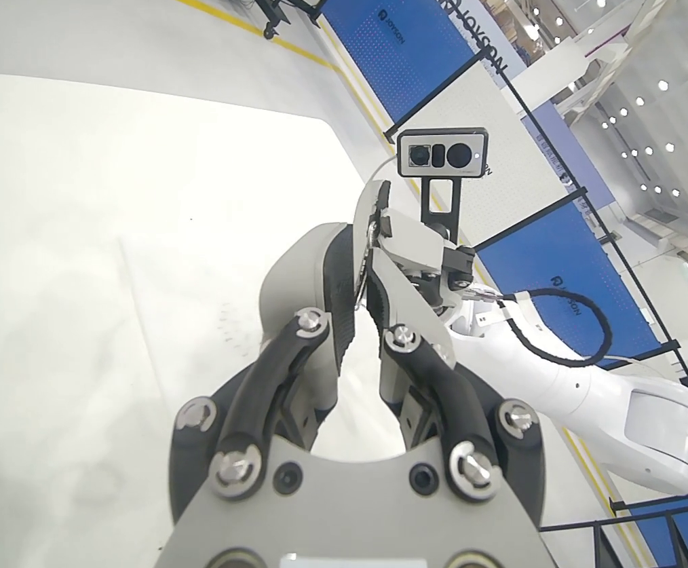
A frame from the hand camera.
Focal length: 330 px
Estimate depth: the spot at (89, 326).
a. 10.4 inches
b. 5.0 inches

a. 10.4 inches

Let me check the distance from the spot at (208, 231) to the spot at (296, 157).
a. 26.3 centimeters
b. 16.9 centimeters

a. 26.3 centimeters

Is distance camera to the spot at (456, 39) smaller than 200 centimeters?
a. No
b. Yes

a. No

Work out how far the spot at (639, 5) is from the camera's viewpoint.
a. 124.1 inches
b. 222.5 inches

a. 124.1 inches

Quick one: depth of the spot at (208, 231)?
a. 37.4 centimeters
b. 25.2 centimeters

a. 37.4 centimeters

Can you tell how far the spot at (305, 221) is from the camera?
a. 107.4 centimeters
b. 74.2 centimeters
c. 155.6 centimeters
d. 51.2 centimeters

d. 51.2 centimeters

